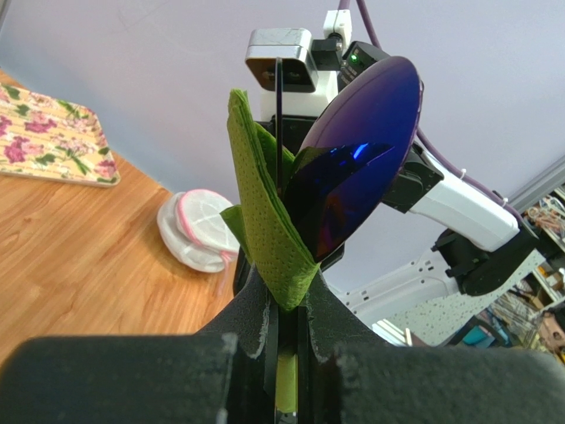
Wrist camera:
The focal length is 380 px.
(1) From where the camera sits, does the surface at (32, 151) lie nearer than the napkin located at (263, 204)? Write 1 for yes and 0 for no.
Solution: 0
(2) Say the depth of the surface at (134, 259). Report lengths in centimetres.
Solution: 62.0 cm
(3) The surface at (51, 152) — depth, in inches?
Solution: 25.6 in
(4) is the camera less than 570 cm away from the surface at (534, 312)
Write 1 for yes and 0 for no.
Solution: 1
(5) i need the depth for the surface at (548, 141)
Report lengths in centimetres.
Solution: 73.2 cm
